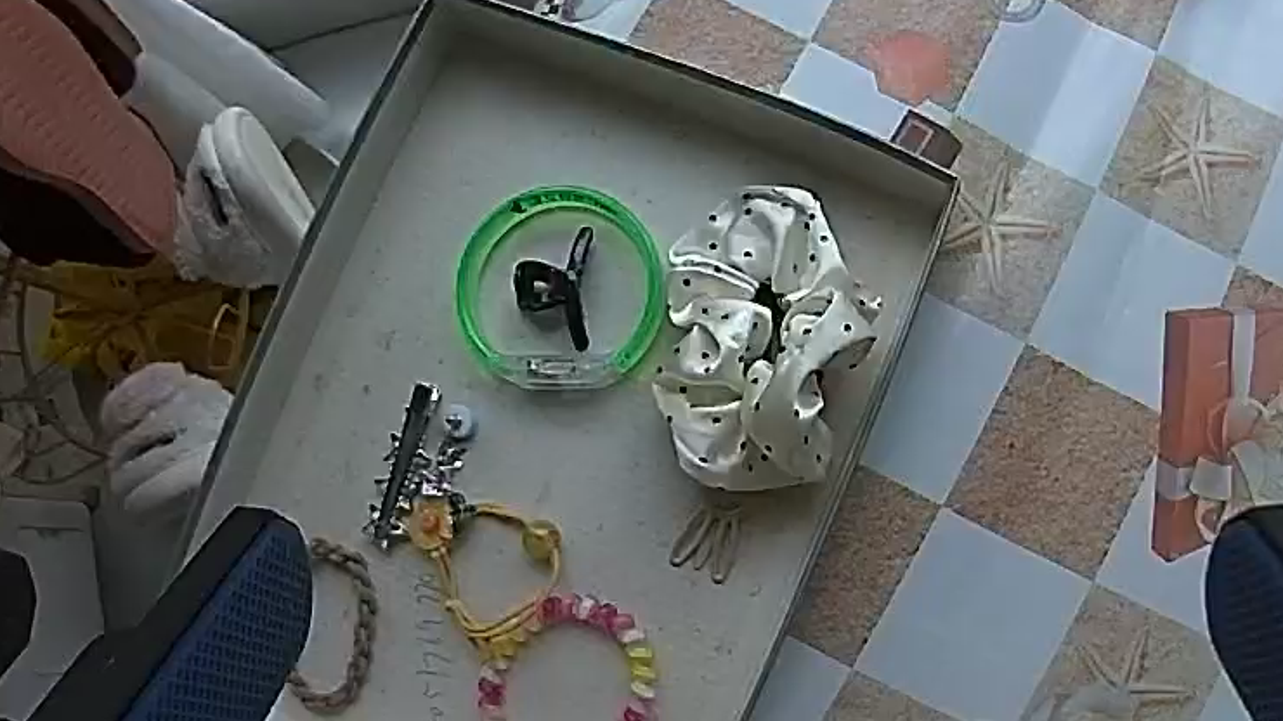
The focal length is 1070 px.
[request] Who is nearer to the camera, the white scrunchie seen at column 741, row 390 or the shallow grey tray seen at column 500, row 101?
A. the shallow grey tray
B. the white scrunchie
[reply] B. the white scrunchie
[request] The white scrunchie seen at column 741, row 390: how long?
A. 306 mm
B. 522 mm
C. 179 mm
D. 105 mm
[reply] D. 105 mm
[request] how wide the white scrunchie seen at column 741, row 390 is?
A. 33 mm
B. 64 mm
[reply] B. 64 mm
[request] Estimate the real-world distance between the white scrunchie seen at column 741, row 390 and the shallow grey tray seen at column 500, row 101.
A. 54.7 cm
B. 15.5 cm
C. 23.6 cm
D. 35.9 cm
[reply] B. 15.5 cm
